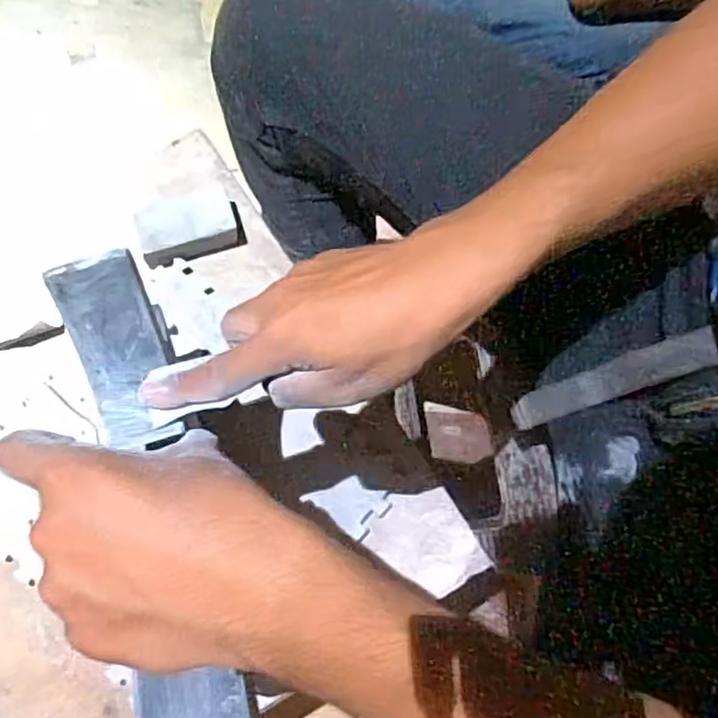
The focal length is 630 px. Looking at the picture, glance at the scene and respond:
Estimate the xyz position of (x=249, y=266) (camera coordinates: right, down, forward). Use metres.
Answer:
(-0.112, -0.089, 0.611)

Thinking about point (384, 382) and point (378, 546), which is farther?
point (378, 546)

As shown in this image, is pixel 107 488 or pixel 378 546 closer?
pixel 107 488

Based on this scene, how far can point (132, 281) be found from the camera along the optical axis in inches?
12.08

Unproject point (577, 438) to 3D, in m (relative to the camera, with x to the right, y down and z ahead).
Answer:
(0.148, 0.058, 0.481)

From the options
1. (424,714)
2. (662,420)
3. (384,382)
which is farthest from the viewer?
(662,420)

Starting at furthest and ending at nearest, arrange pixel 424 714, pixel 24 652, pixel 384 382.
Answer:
pixel 24 652, pixel 384 382, pixel 424 714

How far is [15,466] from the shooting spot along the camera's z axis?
241mm

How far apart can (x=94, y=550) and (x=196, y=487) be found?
1.75 inches

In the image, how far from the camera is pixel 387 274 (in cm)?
30.9

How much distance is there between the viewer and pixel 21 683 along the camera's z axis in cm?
49.4

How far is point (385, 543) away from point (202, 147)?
1.408 feet

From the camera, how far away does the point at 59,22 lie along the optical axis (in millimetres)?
1071

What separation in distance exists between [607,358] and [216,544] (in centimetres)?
32.6

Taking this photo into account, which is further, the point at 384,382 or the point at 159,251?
the point at 159,251

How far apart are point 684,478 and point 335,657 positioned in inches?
11.40

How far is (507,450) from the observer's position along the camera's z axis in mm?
607

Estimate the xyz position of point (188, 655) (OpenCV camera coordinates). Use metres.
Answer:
(-0.064, 0.110, 0.221)

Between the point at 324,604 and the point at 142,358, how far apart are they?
0.574 feet

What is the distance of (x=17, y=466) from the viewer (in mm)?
241

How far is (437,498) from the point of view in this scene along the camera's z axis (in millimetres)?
588

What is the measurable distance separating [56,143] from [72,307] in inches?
34.86

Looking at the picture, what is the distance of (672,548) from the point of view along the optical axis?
424 mm
